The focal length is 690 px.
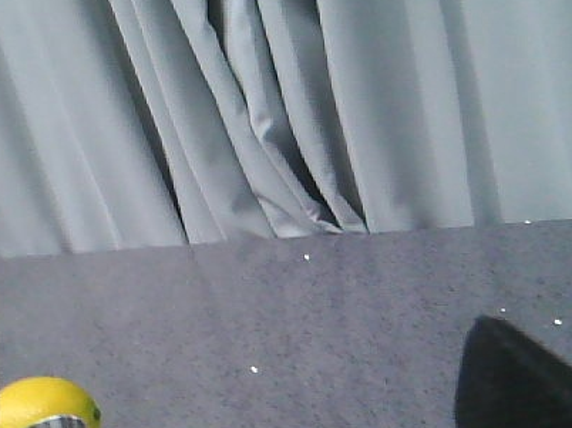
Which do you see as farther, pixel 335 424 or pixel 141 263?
pixel 141 263

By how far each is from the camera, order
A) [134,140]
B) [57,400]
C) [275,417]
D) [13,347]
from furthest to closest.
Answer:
[134,140], [13,347], [275,417], [57,400]

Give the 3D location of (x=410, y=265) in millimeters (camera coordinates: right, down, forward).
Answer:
(115, 47, 663)

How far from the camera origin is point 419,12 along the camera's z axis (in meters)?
0.658

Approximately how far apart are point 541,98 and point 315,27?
217 mm

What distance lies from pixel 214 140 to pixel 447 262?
284mm

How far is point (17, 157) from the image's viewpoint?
894 millimetres

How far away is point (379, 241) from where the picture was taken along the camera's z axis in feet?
2.380

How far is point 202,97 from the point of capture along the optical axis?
75.1 centimetres

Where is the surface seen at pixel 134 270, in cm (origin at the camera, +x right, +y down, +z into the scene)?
(-18.0, 6.8, 82.2)

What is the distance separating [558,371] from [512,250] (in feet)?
1.856

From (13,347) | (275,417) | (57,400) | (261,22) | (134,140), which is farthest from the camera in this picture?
(134,140)

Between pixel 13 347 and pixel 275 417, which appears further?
pixel 13 347

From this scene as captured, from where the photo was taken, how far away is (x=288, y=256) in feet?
2.445

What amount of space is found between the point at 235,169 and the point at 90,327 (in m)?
0.233

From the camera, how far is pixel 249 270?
74.2cm

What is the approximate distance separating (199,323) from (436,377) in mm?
243

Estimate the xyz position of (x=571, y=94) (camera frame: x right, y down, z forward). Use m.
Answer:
(0.245, -0.103, 0.618)

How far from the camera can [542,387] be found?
0.094 m

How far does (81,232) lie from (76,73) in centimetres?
22.8

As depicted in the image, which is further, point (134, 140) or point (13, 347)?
point (134, 140)

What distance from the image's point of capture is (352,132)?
0.695 meters

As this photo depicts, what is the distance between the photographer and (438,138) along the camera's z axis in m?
0.700
